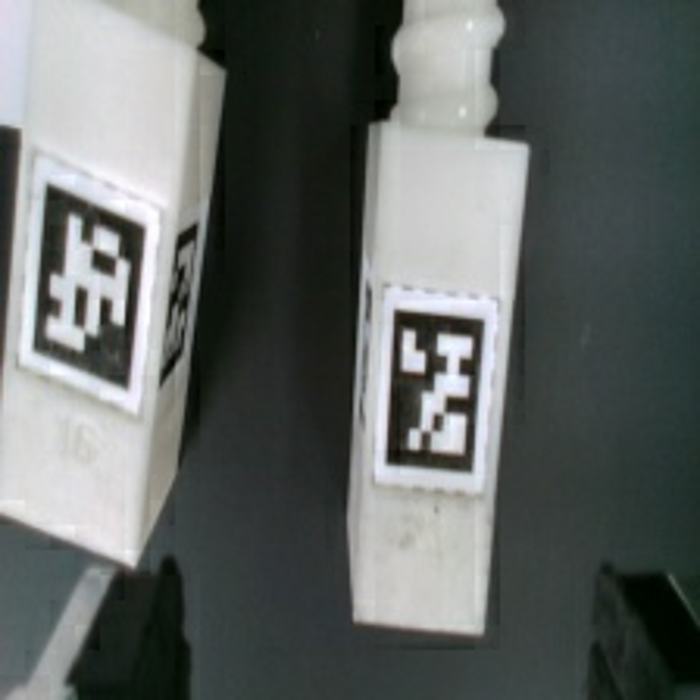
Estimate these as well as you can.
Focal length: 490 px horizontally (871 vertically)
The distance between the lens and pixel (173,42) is 0.093 m.
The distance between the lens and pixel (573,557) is 0.146 m.
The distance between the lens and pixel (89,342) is 0.100 m.
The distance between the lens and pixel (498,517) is 0.143 m.
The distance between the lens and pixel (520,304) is 0.135 m.
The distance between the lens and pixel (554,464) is 0.142 m.
